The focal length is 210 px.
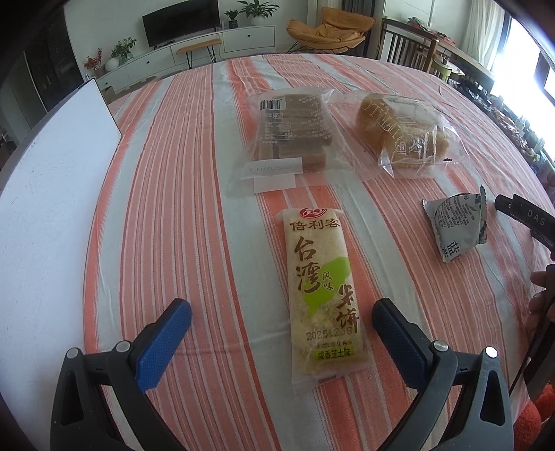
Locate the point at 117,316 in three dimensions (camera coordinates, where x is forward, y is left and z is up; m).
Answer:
(0.105, 0.109, -0.052)

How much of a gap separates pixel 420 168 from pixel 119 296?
0.243m

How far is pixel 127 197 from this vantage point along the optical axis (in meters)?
0.151

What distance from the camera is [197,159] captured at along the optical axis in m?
0.168

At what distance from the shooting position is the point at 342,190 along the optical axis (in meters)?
0.150

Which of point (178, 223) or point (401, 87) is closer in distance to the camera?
point (178, 223)

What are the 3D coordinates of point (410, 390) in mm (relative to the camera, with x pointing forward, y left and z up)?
(85, -77, -90)

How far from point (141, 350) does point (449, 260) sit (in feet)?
0.588

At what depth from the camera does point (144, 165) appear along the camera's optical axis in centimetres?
16.9

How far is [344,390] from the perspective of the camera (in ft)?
0.293

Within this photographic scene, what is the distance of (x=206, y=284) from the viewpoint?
11.8 centimetres

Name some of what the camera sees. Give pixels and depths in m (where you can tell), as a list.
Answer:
- bagged bread loaf (402, 134): 0.124 m
- long yellow rice cracker pack (321, 291): 0.100 m
- small grey triangular packet (458, 226): 0.109 m
- white board (45, 208)

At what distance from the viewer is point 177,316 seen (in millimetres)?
92

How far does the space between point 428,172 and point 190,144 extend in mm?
221

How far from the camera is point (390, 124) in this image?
0.130 metres

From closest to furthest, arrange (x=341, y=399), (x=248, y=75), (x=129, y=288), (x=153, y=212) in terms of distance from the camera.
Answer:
1. (x=341, y=399)
2. (x=129, y=288)
3. (x=153, y=212)
4. (x=248, y=75)

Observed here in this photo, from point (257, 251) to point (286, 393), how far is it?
83 mm

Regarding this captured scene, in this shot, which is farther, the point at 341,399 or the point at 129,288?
the point at 129,288
